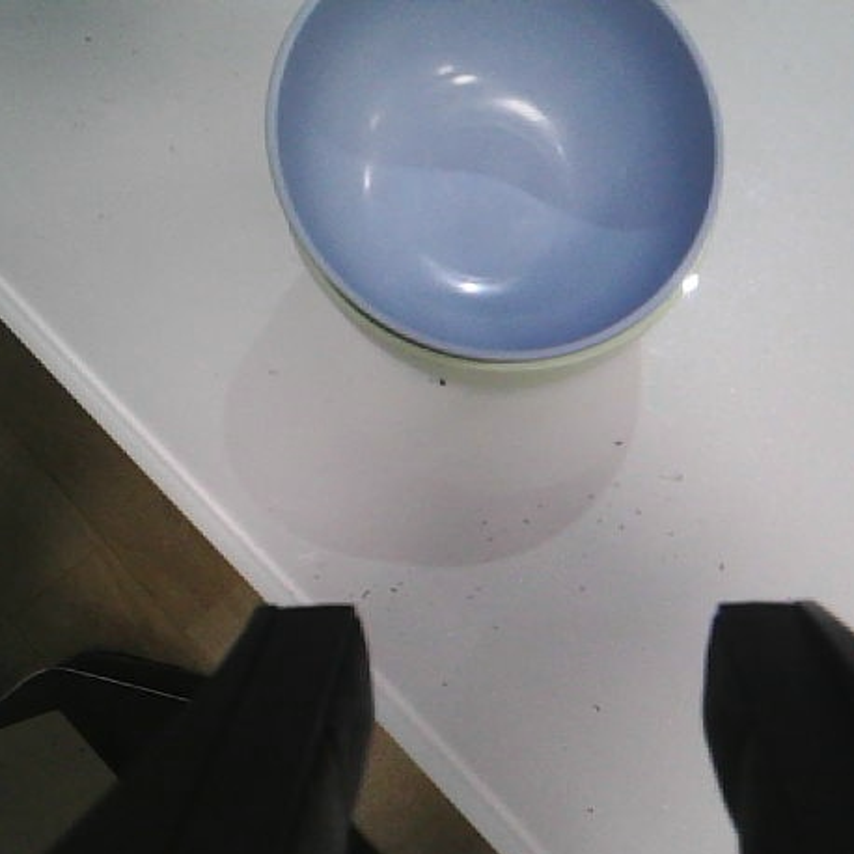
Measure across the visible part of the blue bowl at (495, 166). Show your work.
Physical span ≈ 13.2 cm
Edges: (275, 180), (718, 180)
Apparent span = 718 − 275 = 443 px
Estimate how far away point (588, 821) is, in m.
0.274
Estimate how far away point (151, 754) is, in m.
0.085
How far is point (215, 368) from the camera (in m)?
0.321
